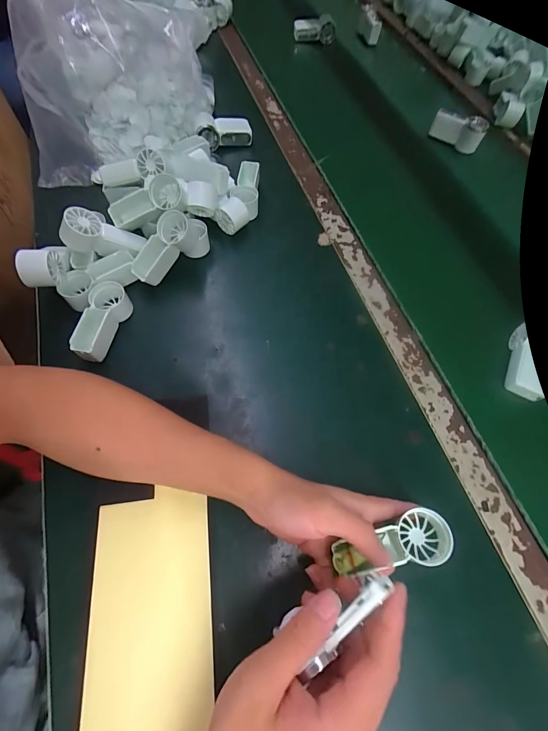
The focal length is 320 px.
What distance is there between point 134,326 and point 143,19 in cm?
47.7

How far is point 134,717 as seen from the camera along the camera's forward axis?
0.843 feet

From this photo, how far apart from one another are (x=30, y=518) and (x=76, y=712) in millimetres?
237

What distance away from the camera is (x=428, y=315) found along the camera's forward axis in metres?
1.15

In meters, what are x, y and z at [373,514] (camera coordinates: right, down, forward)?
(0.083, 0.124, 0.265)

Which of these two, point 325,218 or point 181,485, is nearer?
point 181,485

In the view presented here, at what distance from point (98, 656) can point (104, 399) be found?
222 millimetres

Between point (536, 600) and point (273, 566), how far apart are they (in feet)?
0.80

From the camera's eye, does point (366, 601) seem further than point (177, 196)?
No

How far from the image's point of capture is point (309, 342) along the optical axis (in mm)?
386

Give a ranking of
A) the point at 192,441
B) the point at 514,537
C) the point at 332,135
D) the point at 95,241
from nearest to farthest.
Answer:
the point at 192,441 → the point at 514,537 → the point at 95,241 → the point at 332,135

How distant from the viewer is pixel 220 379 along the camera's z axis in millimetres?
366

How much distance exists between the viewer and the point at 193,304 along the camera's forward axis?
0.42 m

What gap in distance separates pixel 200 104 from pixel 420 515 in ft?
2.16

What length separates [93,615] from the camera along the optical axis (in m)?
0.29

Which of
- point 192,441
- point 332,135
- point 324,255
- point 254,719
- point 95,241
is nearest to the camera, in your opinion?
point 254,719

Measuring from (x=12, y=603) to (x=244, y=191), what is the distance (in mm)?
536

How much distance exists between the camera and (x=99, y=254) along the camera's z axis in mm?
398

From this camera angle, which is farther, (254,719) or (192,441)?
(192,441)

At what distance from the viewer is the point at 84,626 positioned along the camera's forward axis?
0.28 meters

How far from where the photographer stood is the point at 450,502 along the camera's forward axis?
318 mm

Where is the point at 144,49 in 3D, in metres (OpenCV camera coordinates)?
(-0.225, -0.548, 0.552)

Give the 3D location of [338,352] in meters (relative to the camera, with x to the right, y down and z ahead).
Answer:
(0.078, -0.016, 0.384)
